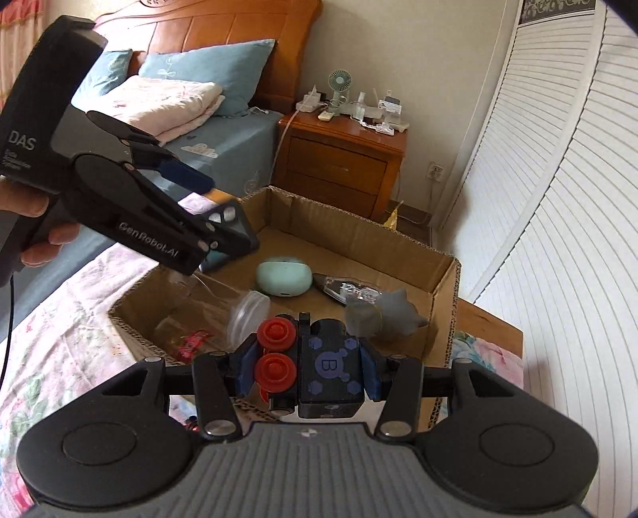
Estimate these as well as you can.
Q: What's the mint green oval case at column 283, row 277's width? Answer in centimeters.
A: Something like 6.0 cm.
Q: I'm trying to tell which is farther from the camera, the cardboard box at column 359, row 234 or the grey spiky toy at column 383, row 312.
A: The cardboard box.
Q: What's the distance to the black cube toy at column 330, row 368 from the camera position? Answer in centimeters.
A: Somewhere near 12.1 cm.
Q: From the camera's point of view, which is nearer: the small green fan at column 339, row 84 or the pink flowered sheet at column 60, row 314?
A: That's the pink flowered sheet.
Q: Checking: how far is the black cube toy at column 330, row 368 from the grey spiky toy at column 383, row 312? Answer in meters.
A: 0.154 m or so.
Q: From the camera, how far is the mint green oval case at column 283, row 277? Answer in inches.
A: Estimated at 11.9 in.
